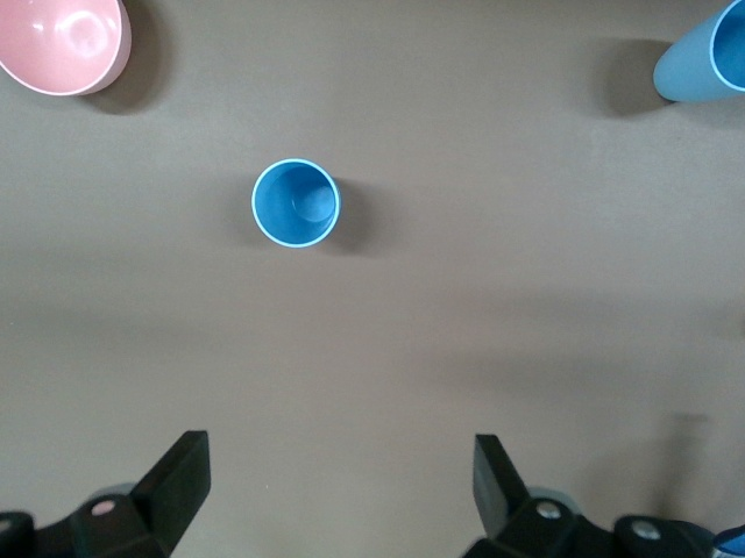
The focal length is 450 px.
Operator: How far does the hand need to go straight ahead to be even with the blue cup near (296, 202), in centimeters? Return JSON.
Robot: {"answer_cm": 35.4}
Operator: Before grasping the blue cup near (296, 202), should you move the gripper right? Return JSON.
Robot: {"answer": false}
